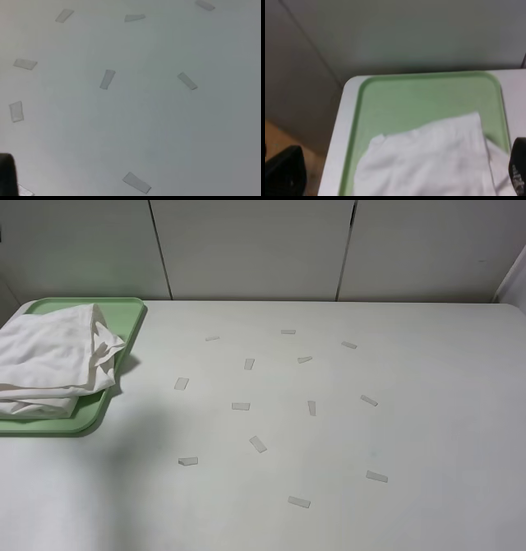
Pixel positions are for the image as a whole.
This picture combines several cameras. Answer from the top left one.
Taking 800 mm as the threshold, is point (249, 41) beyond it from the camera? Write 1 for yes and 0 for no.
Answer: 0
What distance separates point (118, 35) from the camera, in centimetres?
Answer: 53.8 cm
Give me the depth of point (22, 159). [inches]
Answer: 17.0 in
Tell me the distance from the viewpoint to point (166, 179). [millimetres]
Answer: 390 mm
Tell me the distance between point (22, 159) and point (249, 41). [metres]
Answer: 0.315 m
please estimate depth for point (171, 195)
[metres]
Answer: 0.380 m
